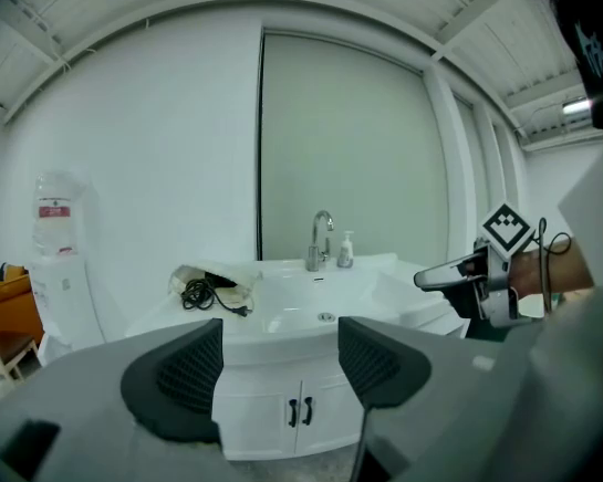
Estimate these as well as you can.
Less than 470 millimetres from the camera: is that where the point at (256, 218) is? no
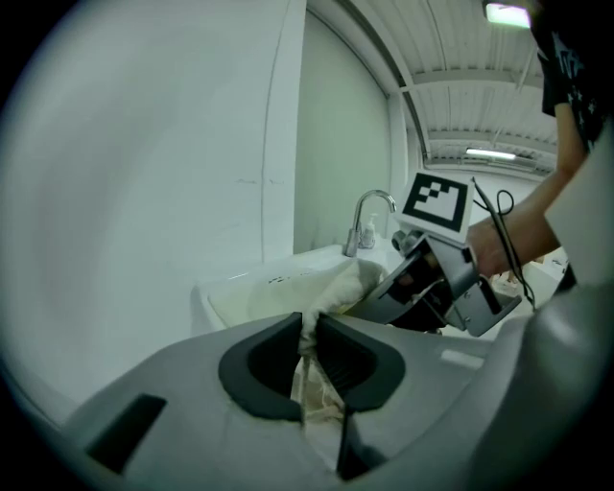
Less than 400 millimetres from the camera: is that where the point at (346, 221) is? no
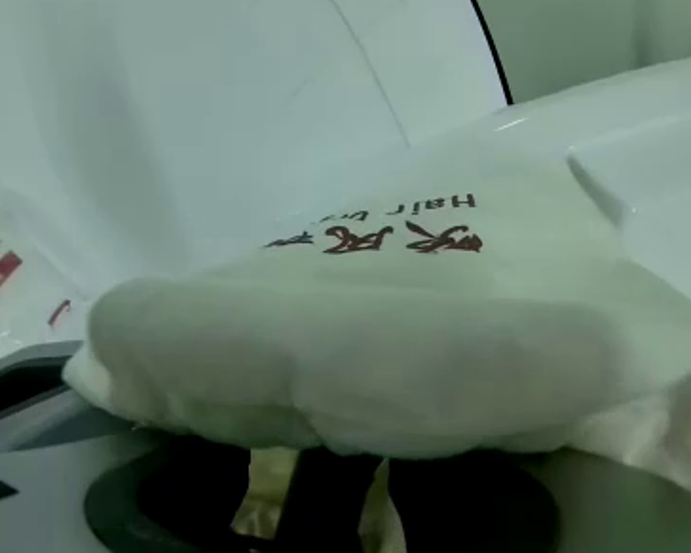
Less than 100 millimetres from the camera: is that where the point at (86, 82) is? no
